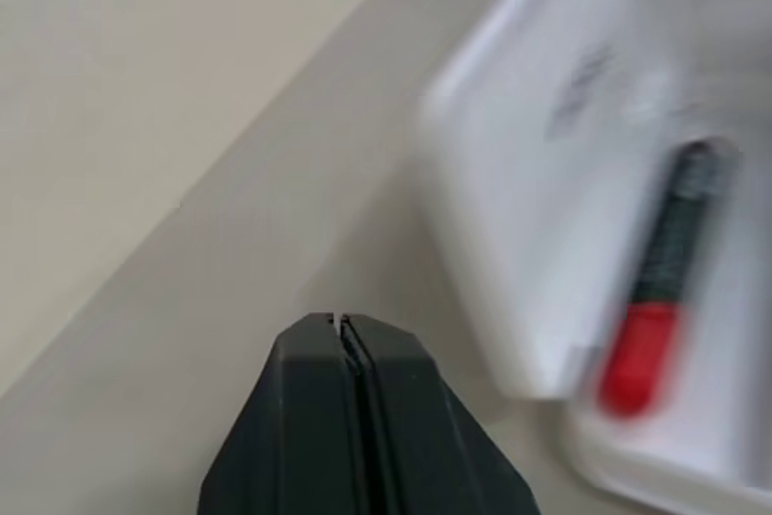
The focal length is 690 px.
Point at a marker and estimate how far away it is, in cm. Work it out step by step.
Location: (634, 370)
Opposite edges: (639, 270), (685, 285)
Apparent size = sqrt((685 - 639)^2 + (285 - 270)^2) = 48 px
True size: about 1.2 cm
Depth = focal length * true size / apparent size = 690 * 1.2 / 48 = 17.2 cm
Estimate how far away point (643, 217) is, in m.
0.201
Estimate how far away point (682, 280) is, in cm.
18.3
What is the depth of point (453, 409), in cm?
7.1
